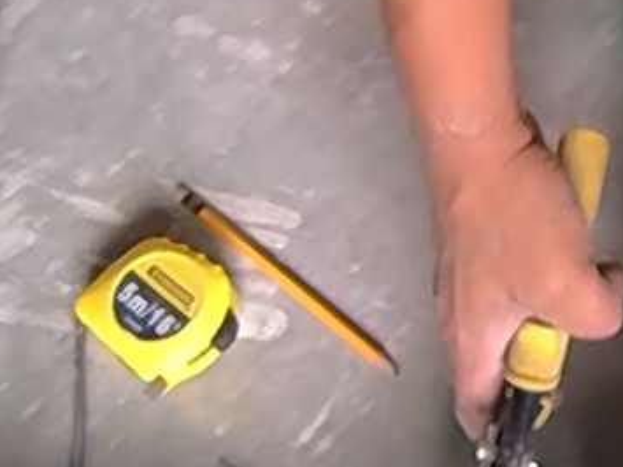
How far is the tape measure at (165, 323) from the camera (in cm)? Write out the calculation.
Opposite edges: (112, 260), (219, 358)
Real size across the view ≈ 7.5 cm
Size in the image = √((219 - 112)² + (358 - 260)²) = 145 px
Focal length ≈ 1110 px
Distance = focal length · real size / size in the image = 1110 · 7.5 / 145 = 57.4 cm
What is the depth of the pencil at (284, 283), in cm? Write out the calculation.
Opposite edges: (178, 189), (396, 372)
Real size across the view ≈ 15.4 cm
Size in the image = √((396 - 178)² + (372 - 189)²) = 285 px
Distance = focal length · real size / size in the image = 1110 · 15.4 / 285 = 60.0 cm
